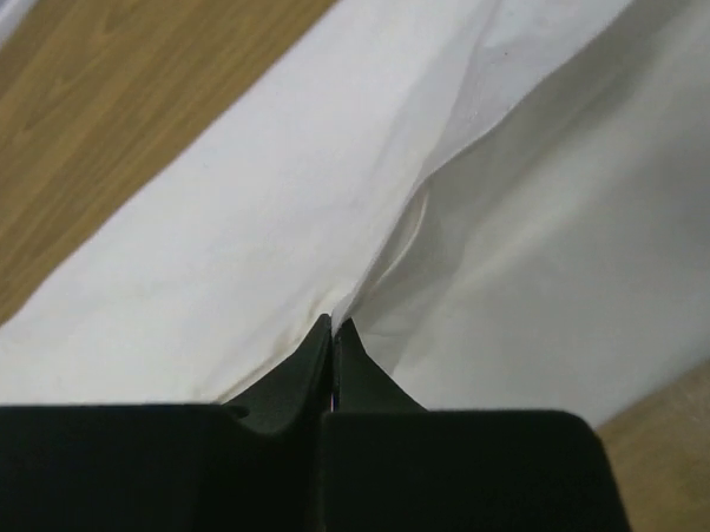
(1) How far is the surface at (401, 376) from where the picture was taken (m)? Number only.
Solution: 0.215
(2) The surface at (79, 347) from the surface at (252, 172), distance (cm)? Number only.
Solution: 15.7
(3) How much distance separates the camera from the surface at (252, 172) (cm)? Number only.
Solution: 24.5
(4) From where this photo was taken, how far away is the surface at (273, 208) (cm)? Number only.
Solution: 24.1
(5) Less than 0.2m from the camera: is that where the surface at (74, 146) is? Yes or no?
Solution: No
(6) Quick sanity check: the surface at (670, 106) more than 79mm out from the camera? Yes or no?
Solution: Yes
